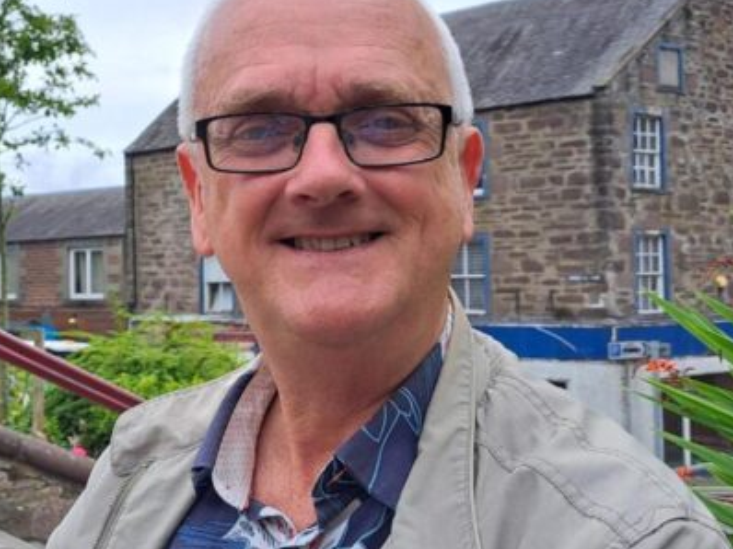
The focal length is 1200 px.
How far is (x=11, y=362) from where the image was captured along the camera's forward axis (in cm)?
467

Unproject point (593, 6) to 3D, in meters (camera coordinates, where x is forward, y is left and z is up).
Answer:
(25.50, -4.71, 5.59)

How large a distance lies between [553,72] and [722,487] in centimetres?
2211

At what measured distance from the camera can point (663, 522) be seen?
1.29 metres

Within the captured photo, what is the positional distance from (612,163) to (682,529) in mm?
22104

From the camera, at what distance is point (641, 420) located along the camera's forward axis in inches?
894

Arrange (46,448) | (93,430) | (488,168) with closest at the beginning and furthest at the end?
1. (46,448)
2. (93,430)
3. (488,168)

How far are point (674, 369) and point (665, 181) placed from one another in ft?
72.0

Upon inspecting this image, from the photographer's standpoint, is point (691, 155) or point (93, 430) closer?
point (93, 430)

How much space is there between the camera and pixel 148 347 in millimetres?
9424

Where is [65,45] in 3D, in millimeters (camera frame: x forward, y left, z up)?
(17350, 4448, 3395)

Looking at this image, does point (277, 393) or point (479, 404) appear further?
point (277, 393)

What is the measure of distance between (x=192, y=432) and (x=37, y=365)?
3.03 metres

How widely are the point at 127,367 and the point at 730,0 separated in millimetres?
20515

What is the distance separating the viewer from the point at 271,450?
1826 mm

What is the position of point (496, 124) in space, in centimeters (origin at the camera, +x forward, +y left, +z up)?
(2382, -253, 295)

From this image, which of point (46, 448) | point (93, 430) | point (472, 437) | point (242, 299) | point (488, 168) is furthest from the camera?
point (488, 168)

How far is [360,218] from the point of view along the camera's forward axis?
1.64m

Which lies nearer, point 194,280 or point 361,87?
point 361,87

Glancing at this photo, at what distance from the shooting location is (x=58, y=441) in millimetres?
9172

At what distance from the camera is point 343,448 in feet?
5.16

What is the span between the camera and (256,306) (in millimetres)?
1713

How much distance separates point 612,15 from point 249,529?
24.5 metres
